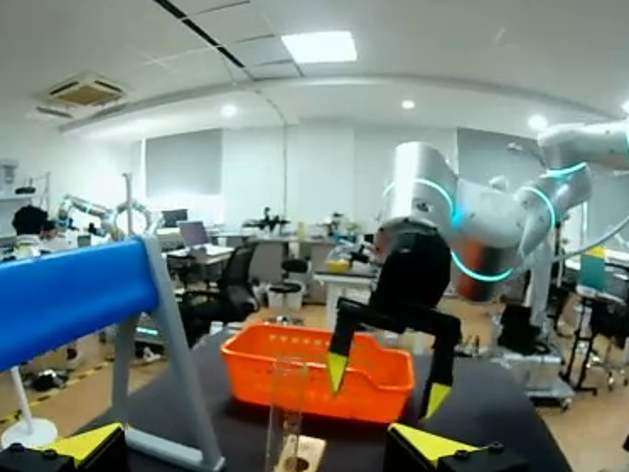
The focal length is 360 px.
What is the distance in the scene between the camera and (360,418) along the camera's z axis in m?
0.473

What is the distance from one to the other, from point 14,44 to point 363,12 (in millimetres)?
2753

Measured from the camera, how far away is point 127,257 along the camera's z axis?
0.971 feet

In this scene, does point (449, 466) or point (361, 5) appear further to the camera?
point (361, 5)

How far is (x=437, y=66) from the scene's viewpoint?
10.540ft

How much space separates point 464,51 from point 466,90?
2.439ft

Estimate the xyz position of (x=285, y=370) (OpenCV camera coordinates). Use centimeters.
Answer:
(-1.5, 7.8, 19.8)

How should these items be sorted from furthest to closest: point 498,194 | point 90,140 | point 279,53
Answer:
point 90,140, point 279,53, point 498,194

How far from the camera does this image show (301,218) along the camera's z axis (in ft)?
17.469

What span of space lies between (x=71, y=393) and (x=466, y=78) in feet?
14.641

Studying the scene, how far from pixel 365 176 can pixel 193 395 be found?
5034mm

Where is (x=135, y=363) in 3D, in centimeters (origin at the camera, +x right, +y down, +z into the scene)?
(-125.5, 88.2, 218.7)

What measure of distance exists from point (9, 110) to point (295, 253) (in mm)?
4184

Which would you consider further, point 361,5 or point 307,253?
point 307,253

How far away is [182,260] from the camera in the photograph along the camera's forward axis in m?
2.384

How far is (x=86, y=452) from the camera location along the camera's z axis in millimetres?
67

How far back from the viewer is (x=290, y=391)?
19.8cm

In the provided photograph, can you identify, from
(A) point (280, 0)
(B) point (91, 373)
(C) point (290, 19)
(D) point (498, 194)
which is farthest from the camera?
(C) point (290, 19)

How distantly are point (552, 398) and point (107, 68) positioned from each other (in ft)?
15.082

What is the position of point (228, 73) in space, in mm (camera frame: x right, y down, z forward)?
(-842, -1797, 3528)

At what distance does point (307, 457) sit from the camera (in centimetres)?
27.3

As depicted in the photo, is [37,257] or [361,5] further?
[361,5]

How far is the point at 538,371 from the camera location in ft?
5.947
